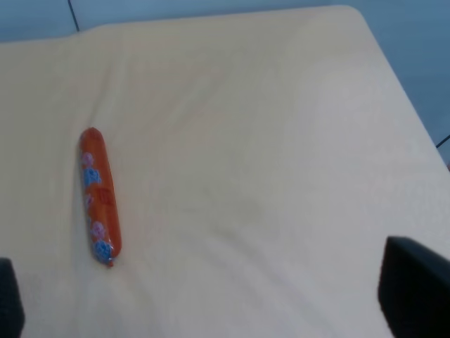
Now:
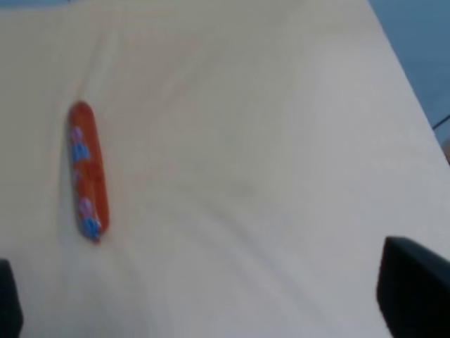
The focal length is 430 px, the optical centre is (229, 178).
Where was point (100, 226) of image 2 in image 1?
[112, 250]
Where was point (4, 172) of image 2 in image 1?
[18, 199]
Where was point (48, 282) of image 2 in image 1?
[62, 306]
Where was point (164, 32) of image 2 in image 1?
[170, 60]
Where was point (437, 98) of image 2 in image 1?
[439, 116]
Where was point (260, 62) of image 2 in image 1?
[264, 85]
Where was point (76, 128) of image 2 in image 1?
[88, 154]
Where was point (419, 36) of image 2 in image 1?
[418, 56]
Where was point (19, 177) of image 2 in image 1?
[32, 203]
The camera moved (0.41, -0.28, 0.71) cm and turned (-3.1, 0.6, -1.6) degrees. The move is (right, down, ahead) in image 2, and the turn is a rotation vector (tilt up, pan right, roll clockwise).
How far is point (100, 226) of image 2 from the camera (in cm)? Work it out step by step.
In image 1: (112, 250)
Lens distortion: small
Corrected for the turn = (112, 250) rotated by (3.1, -0.6, 1.6) degrees = (106, 223)
Parallax in x = 106 - 100 = 6 px, too small to triangulate
Estimated depth ≈ 38.0 cm
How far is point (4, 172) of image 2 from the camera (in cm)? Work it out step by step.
In image 1: (18, 199)
Lens distortion: small
Corrected for the turn = (18, 199) rotated by (3.1, -0.6, 1.6) degrees = (12, 170)
Parallax in x = 12 - 4 = 8 px, too small to triangulate
Estimated depth ≈ 43.2 cm
